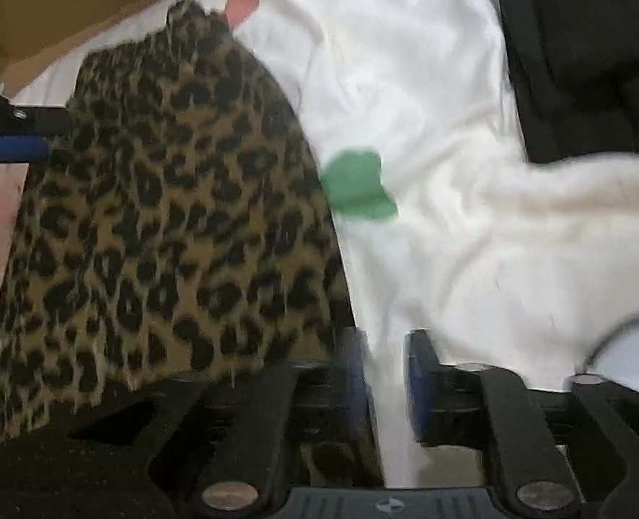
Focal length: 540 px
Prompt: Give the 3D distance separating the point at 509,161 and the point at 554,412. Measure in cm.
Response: 15.3 cm

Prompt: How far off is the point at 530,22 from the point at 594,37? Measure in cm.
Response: 4.0 cm

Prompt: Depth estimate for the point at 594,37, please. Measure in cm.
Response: 19.8 cm

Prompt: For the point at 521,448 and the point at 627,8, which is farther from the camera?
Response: the point at 627,8

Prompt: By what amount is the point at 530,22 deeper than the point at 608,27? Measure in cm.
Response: 3.3 cm

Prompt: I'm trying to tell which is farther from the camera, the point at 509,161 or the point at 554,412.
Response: the point at 509,161

